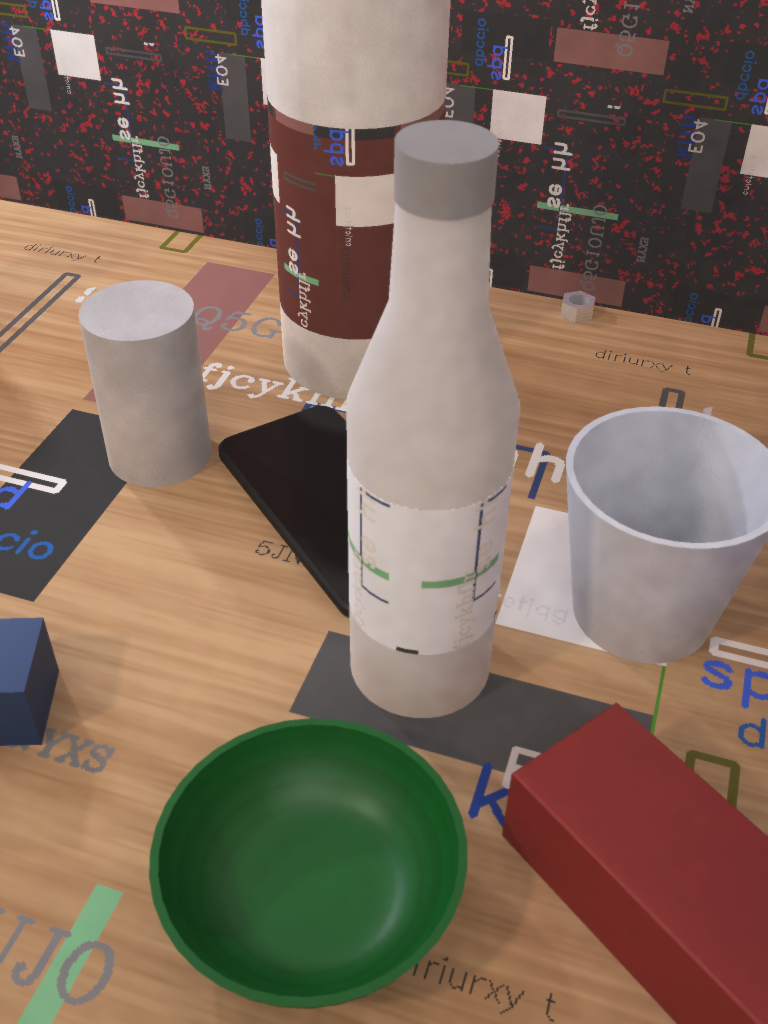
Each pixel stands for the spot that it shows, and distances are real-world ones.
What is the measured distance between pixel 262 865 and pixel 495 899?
84 millimetres

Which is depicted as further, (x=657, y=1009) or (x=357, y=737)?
(x=357, y=737)

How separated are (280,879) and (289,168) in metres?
0.33

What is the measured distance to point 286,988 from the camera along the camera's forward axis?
0.35 metres

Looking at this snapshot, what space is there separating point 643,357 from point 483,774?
12.27 inches

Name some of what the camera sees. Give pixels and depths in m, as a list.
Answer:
- bottle [431, 438]: 0.349 m
- nut [577, 306]: 0.662 m

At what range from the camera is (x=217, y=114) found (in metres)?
0.87

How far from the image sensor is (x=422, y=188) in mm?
306

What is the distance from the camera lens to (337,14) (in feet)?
1.53

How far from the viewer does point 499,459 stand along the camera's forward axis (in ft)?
1.19

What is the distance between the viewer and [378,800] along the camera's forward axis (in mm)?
402

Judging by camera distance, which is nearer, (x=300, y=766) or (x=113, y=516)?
(x=300, y=766)

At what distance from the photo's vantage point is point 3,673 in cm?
41.6

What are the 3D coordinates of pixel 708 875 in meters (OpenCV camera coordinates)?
(0.104, 0.117, 0.348)

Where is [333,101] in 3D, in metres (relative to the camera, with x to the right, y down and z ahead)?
(-0.023, -0.187, 0.494)

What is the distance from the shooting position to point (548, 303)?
683 mm

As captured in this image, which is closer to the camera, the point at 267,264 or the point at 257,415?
the point at 257,415

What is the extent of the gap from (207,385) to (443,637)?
0.27 meters
